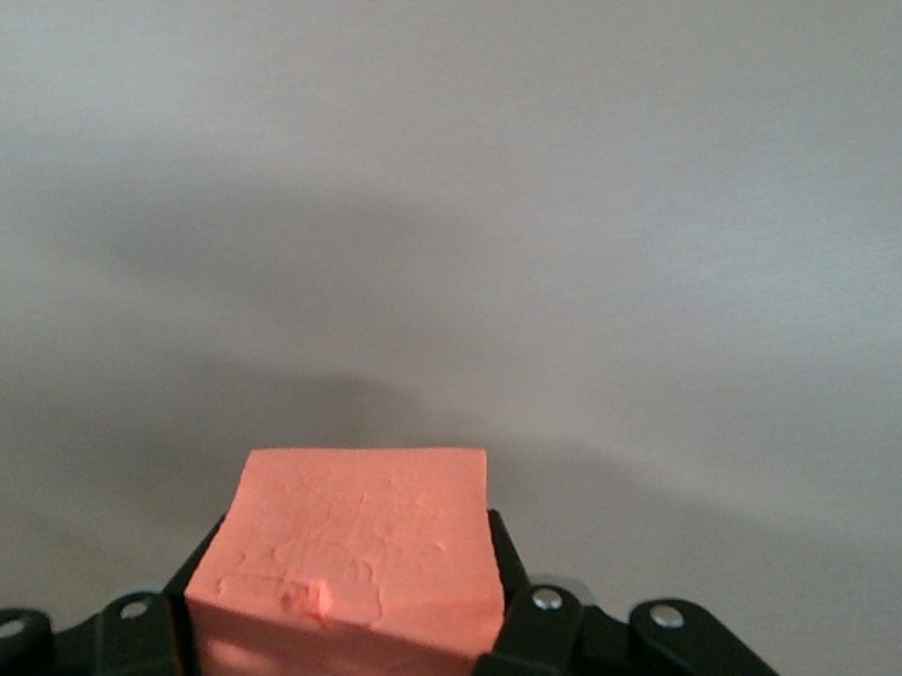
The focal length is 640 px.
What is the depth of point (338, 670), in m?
0.12
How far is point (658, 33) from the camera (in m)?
0.21
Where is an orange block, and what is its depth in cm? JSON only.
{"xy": [345, 582], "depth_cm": 12.3}
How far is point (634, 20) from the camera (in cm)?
21.0
